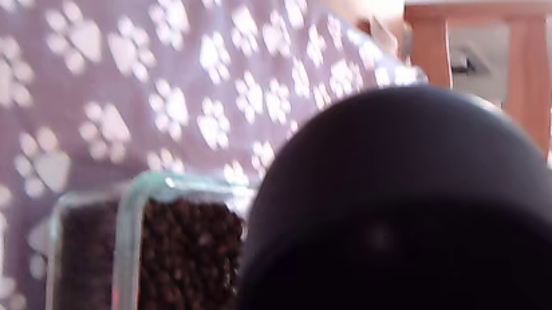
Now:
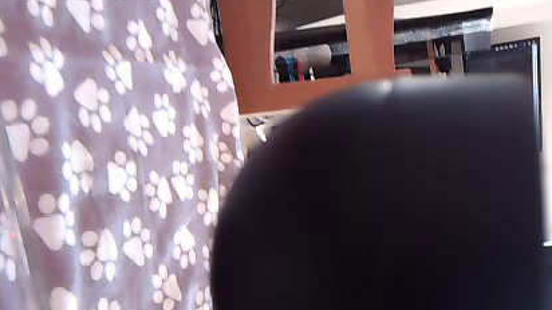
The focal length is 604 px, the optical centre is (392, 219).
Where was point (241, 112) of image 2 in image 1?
hidden
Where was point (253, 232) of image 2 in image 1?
moved
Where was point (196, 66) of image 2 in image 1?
hidden
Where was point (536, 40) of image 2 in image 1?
out of view
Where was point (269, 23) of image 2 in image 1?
hidden
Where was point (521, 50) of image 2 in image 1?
out of view
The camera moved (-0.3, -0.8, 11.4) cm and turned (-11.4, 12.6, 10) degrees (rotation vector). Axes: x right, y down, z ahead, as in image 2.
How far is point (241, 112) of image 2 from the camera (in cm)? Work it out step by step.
Same point in image 1: hidden, so can't triangulate
Depth ≈ 63.6 cm
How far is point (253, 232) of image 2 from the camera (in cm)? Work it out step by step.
Same point in image 1: it moved, so can't triangulate
Depth ≈ 6.7 cm
